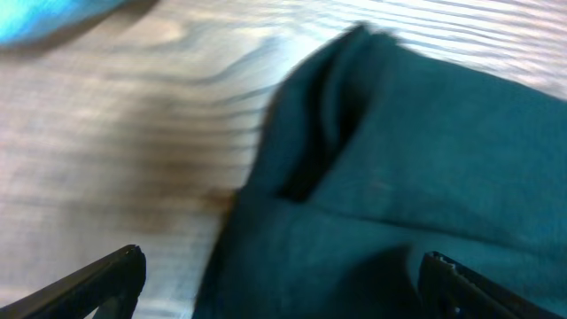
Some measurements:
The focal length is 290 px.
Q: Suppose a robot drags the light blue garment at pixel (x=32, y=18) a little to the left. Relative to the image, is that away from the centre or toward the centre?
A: away from the centre
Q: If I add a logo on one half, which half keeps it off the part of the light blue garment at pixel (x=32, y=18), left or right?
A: right
